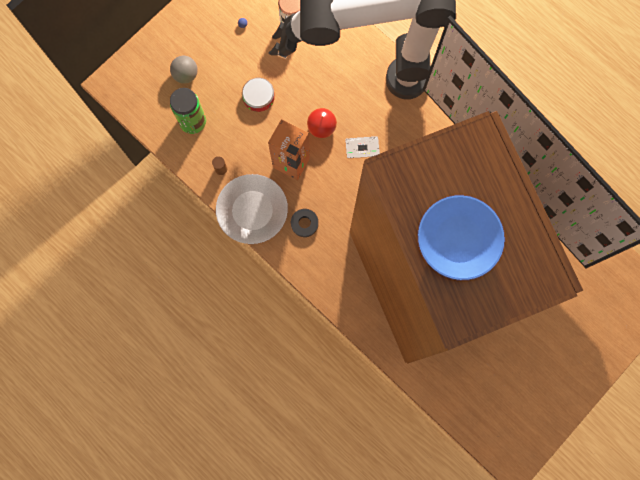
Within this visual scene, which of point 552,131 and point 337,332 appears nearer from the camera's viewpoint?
point 552,131

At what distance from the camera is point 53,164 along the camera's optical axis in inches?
113.09

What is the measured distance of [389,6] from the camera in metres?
1.56

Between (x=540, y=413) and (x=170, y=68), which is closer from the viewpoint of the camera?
(x=540, y=413)

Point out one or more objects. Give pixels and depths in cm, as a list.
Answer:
- card (362, 147): 196.0 cm
- box (289, 149): 174.9 cm

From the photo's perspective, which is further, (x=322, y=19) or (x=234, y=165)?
(x=234, y=165)

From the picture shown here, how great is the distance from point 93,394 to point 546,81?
2097 millimetres

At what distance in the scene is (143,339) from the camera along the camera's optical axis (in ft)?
8.99

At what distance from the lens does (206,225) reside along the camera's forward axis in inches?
111.30

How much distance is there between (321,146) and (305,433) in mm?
1181

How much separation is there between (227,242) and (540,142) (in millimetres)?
1512

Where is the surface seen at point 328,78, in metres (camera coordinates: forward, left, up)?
(1.999, -0.023, 0.432)

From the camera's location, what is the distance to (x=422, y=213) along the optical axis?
4.324ft

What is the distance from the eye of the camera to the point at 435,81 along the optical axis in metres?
1.79

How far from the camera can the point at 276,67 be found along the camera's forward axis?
200.5 centimetres

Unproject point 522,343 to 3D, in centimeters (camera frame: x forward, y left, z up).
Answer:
(186.0, -50.4, -25.8)

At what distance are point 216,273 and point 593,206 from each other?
62.10 inches

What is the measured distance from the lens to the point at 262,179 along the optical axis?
1922 mm
